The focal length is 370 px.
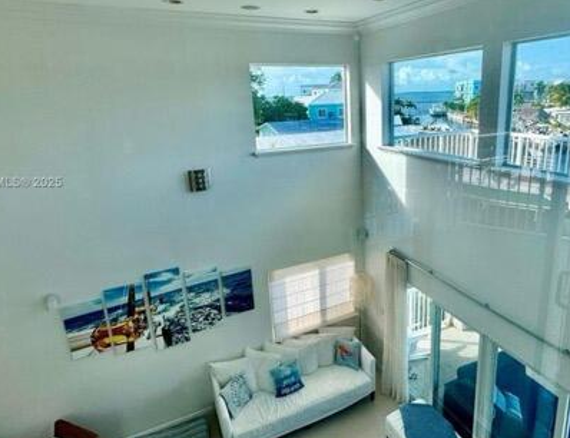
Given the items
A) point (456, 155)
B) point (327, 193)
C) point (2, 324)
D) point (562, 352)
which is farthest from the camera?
point (327, 193)

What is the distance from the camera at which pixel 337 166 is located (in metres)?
4.59

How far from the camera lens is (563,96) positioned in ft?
7.16

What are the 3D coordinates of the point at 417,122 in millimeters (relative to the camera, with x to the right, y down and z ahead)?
(1419, -1029, 3739)

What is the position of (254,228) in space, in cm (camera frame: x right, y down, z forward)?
(-32, 9, 443)

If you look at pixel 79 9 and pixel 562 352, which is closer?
pixel 562 352

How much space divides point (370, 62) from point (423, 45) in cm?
90

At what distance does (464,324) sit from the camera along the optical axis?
3274 mm

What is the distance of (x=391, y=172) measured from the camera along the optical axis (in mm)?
4137

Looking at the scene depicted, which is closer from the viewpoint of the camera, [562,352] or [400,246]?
[562,352]

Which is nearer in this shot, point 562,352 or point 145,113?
point 562,352

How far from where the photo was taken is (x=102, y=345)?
4168 millimetres

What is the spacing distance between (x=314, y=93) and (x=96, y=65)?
7.37 ft

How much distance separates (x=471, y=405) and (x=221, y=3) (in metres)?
4.01

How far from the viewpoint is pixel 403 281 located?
4.06m

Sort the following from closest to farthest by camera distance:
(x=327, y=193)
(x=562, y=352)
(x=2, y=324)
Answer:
(x=562, y=352), (x=2, y=324), (x=327, y=193)

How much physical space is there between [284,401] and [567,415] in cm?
256

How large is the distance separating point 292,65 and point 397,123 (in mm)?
1375

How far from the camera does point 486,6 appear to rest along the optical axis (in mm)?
2610

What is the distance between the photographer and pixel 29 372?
4.01 metres

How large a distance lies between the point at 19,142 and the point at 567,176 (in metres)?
4.30

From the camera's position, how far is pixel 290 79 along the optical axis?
167 inches

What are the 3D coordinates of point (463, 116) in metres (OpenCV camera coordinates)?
(1.59, -0.91, 3.08)
